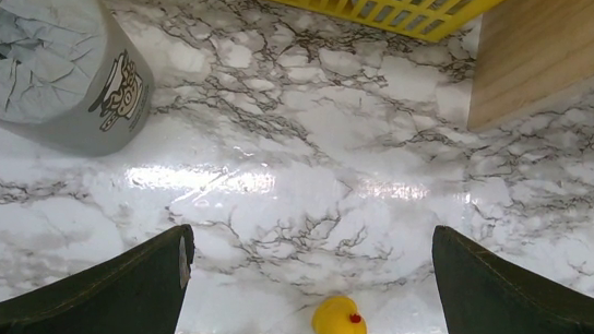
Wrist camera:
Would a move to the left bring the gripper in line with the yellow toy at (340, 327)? no
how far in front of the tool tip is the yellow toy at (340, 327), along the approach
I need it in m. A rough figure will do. About 0.04 m along the axis.
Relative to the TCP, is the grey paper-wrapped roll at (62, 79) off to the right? no
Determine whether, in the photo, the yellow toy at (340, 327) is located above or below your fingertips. In the photo, the yellow toy at (340, 327) is below the fingertips.
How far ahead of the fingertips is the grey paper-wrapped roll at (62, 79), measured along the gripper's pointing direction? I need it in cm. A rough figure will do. 12 cm.
